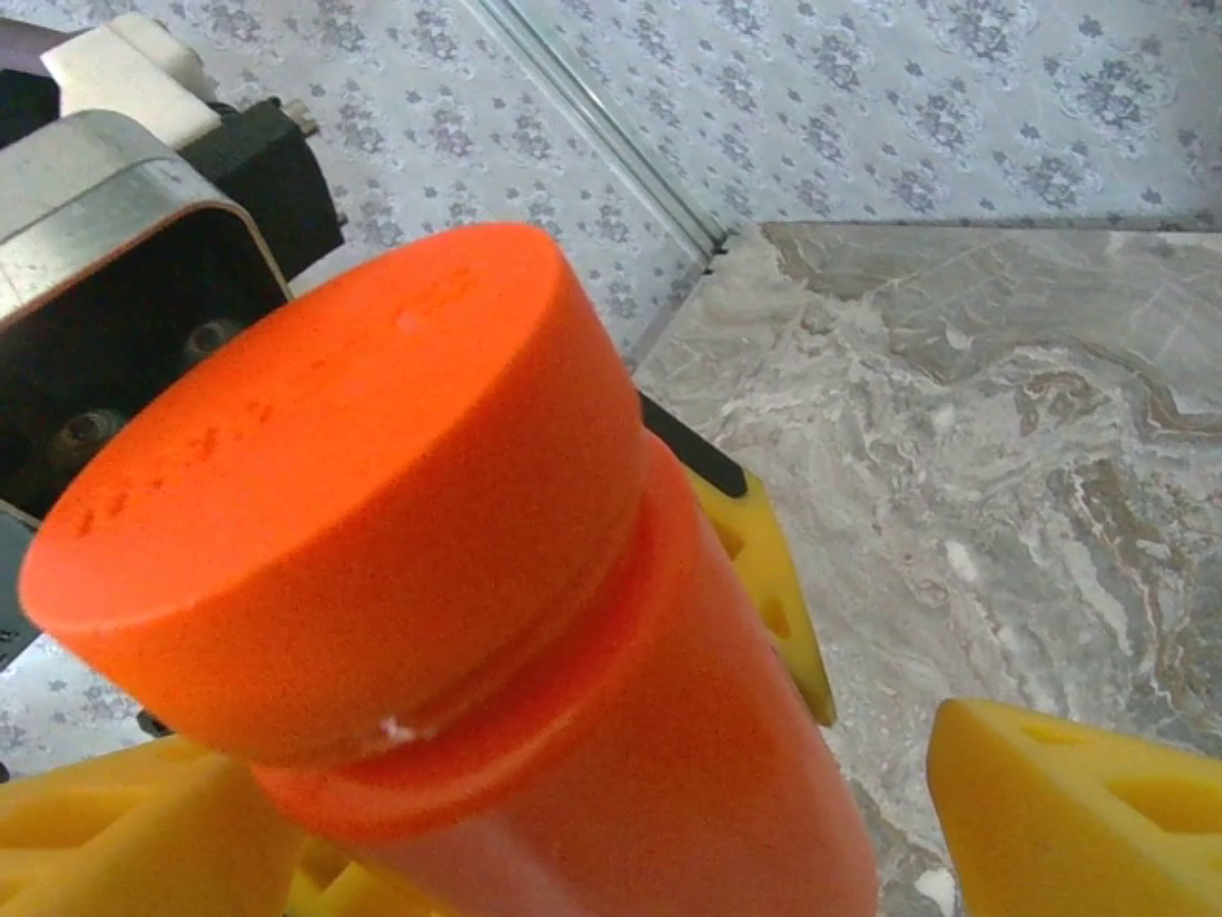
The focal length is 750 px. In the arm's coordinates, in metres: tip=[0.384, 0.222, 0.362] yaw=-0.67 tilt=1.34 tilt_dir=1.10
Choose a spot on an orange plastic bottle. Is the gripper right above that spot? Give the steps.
Orange plastic bottle: pixel (631, 765)
Spot straight below the gripper: (621, 741)
Error right in the picture ≈ 0.023 m
Error up in the picture ≈ -0.019 m
Picture right, in the arm's axes = (cos(yaw), sin(yaw)) = (cos(-0.67), sin(-0.67)) = (0.784, -0.621)
Picture up, in the arm's axes = (-sin(yaw), cos(yaw)) = (0.621, 0.784)
Move = error right * picture right + error up * picture up = 0.023 * (0.784, -0.621) + (-0.019) * (0.621, 0.784) = (0.006, -0.029) m
Target = tip + move = (0.384, 0.222) + (0.006, -0.029) = (0.390, 0.193) m
Length of the move = sqrt(0.006^2 + (-0.029)^2) = 0.030 m
Lined up (within 0.02 m)? 0.030 >= 0.02, so no
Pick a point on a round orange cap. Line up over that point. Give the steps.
Round orange cap: pixel (327, 478)
Spot straight below the gripper: (621, 741)
Error right in the picture ≈ 0.024 m (measured in the arm's xy plane; from this camera angle, the point appears left of the landing spot)
Error up in the picture ≈ -0.012 m (measured in the arm's xy plane; from this camera angle, the point appears above the landing spot)
Picture right, in the arm's axes = (cos(yaw), sin(yaw)) = (cos(-0.67), sin(-0.67)) = (0.784, -0.621)
Picture up, in the arm's axes = (-sin(yaw), cos(yaw)) = (0.621, 0.784)
Move = error right * picture right + error up * picture up = 0.024 * (0.784, -0.621) + (-0.012) * (0.621, 0.784) = (0.011, -0.024) m
Target = tip + move = (0.384, 0.222) + (0.011, -0.024) = (0.395, 0.198) m
Length of the move = sqrt(0.011^2 + (-0.024)^2) = 0.026 m
Already lined up (within 0.02 m)? 0.026 >= 0.02, so no
